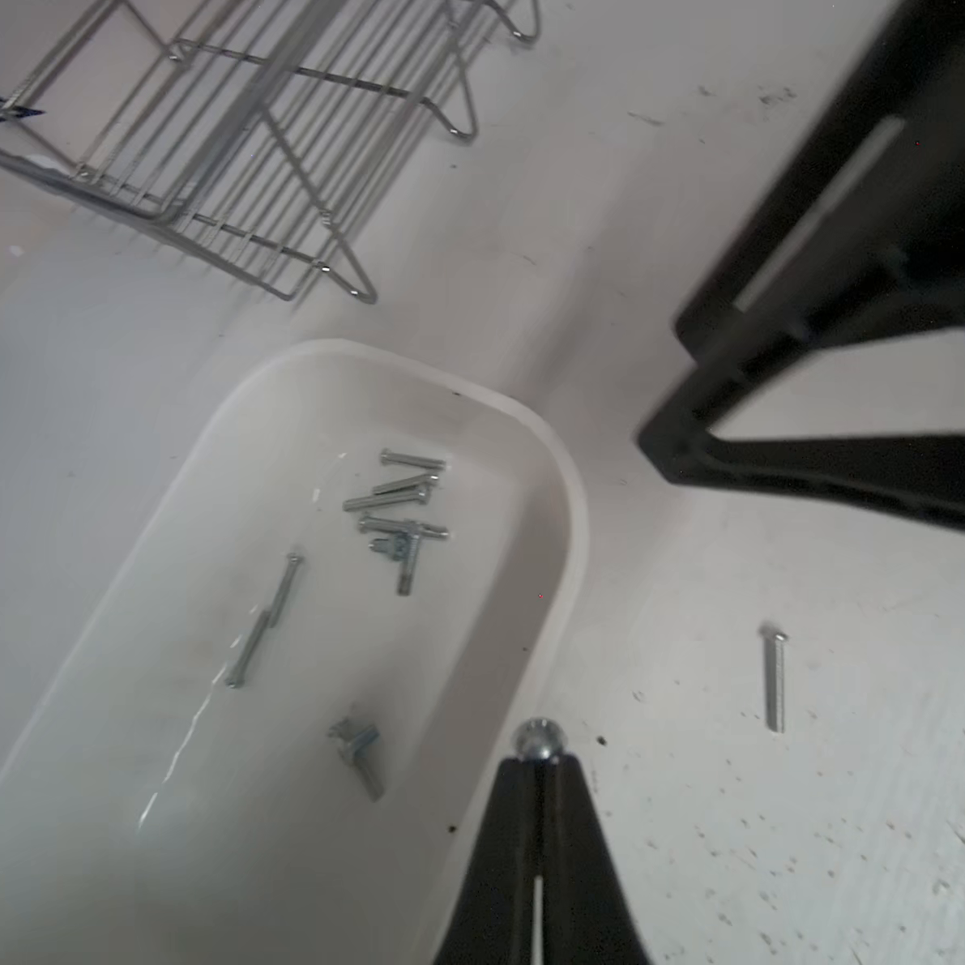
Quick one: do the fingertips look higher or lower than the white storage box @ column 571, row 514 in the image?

Lower.

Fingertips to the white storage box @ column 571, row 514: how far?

Around 8.6 cm.

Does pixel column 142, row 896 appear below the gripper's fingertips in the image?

Yes.

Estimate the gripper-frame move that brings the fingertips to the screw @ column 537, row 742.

0.0 cm left, 0.2 cm up and 0.5 cm forward.

